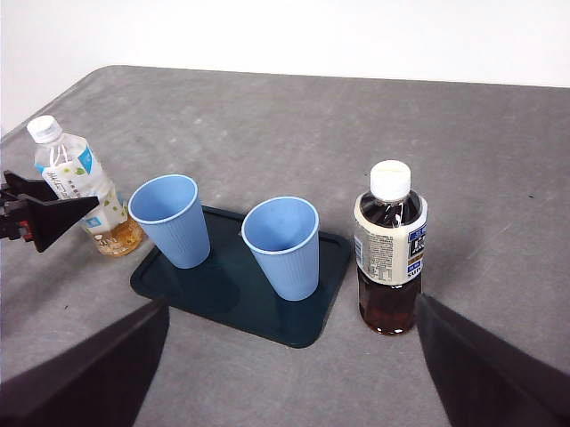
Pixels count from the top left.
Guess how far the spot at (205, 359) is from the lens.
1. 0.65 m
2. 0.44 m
2. 0.44 m
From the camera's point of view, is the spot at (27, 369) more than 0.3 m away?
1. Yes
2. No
1. Yes
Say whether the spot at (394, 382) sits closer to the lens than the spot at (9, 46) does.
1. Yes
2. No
1. Yes
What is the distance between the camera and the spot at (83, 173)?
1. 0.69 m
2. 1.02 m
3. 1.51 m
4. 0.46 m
4. 0.46 m
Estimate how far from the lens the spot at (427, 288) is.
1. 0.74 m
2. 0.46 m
2. 0.46 m
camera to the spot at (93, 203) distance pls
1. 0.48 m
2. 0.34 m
1. 0.48 m
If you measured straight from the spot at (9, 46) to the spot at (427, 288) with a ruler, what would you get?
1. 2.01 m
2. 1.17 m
2. 1.17 m
